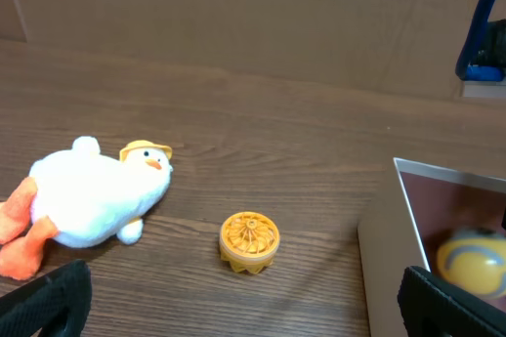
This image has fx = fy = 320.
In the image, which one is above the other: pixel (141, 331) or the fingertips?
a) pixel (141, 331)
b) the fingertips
b
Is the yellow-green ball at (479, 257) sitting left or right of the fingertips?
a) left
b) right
b
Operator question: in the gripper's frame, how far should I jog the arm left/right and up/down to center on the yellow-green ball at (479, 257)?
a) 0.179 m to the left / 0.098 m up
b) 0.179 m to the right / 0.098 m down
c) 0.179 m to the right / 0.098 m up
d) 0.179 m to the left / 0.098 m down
b
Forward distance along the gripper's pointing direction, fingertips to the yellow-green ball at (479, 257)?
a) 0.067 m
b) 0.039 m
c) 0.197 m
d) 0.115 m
d
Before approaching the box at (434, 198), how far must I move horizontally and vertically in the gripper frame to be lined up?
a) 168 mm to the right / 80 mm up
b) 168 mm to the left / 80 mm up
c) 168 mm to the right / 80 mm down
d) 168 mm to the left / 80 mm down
c
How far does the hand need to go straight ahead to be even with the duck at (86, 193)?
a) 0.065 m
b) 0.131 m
b
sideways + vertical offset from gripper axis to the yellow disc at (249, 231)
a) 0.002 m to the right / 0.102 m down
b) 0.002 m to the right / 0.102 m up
a
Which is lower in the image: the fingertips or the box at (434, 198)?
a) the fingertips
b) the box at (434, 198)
a
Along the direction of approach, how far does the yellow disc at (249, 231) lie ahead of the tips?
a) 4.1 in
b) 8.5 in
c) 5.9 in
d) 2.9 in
c
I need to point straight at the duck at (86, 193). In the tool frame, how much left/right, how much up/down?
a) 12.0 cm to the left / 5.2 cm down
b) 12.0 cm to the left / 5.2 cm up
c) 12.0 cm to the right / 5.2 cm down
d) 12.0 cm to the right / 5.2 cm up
a
